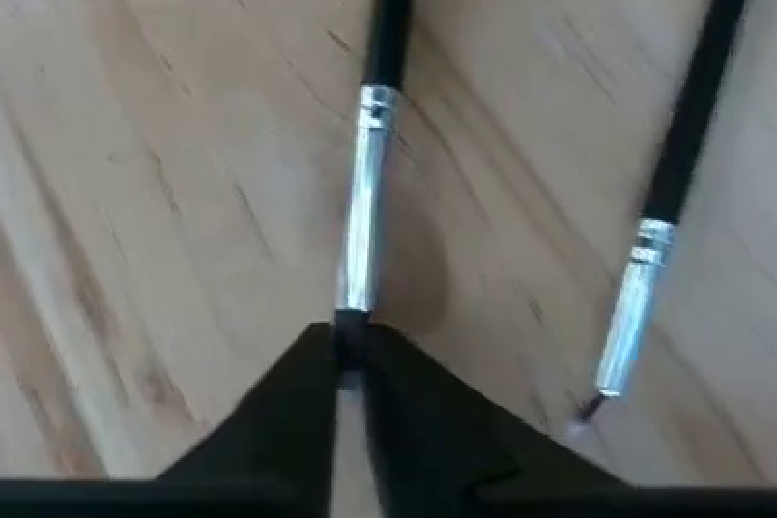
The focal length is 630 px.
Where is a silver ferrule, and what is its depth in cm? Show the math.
Position in the image: (656, 232)
Endpoints: (606, 394), (659, 221)
Size in the image = sqrt((659 - 606)^2 + (394 - 221)^2) = 181 px
True size ≈ 3.1 cm
Depth = focal length * true size / size in the image = 630 * 3.1 / 181 = 10.8 cm
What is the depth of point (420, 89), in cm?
11.9
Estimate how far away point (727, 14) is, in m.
0.111
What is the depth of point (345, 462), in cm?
10.7
